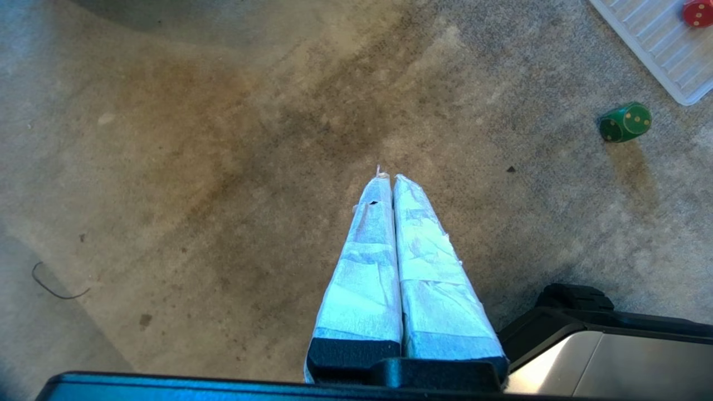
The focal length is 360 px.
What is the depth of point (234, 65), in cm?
59.0
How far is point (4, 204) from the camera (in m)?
0.60
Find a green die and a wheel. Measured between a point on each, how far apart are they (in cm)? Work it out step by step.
Green die: pixel (625, 123), depth ≈ 54.2 cm
Wheel: pixel (563, 296), depth ≈ 52.0 cm
Gap in the image plane ≈ 27.9 cm
Depth gap = 54.2 − 52.0 = 2.2 cm
Total distance = √(gap in the image plane² + depth gap²) = √(27.9² + 2.2²) = 28.0 cm
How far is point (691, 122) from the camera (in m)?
0.59
